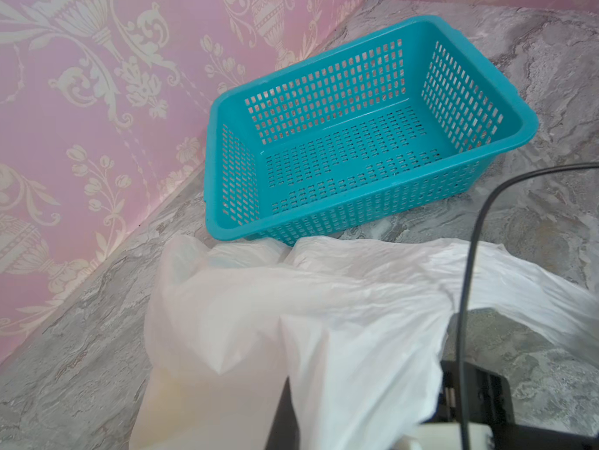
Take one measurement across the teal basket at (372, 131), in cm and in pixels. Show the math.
True size ≈ 35.8 cm
Edges: (204, 195), (506, 78)
Apparent size = √((506 − 204)² + (195 − 78)²) = 324 px
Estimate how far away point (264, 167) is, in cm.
49.8
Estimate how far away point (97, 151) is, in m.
0.444
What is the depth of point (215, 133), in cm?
41.3
